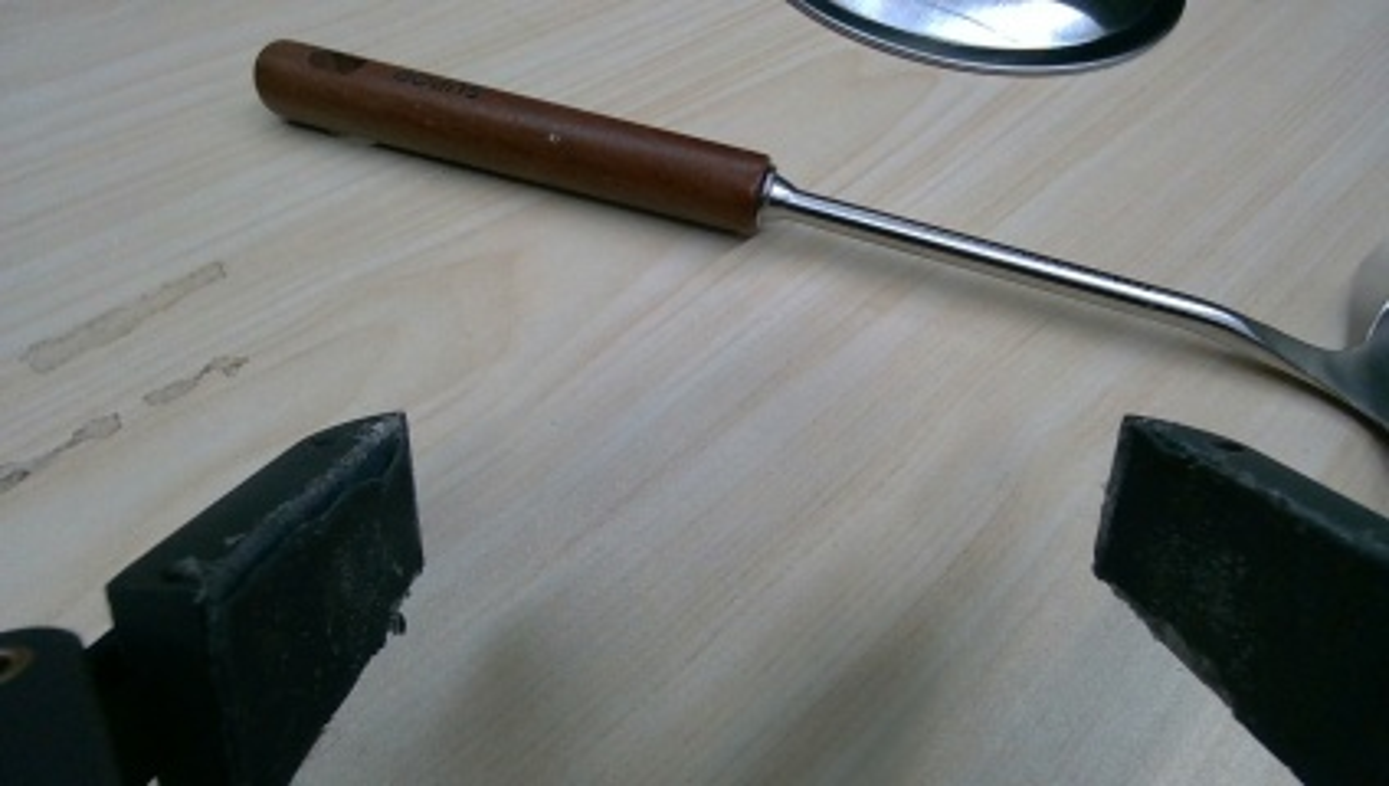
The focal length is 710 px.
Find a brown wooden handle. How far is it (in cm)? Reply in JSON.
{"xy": [676, 175], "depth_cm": 15.7}
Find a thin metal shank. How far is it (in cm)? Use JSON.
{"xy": [1348, 371], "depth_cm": 14.9}
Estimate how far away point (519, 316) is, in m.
0.151
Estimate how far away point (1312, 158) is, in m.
0.193
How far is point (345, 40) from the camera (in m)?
0.199
